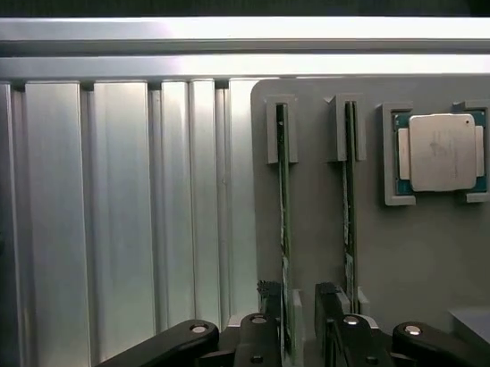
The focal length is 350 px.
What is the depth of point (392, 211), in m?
0.208
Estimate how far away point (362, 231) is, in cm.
20.7
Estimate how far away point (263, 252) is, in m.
0.205
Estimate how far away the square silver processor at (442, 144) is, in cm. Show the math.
Real span ≈ 4.3 cm
Edge pixels: (442, 114), (444, 191)
Span in pixels = sqrt((444 - 442)^2 + (191 - 114)^2) = 77 px
Distance = focal length * real span / span in pixels = 350 * 4.3 / 77 = 19.5 cm
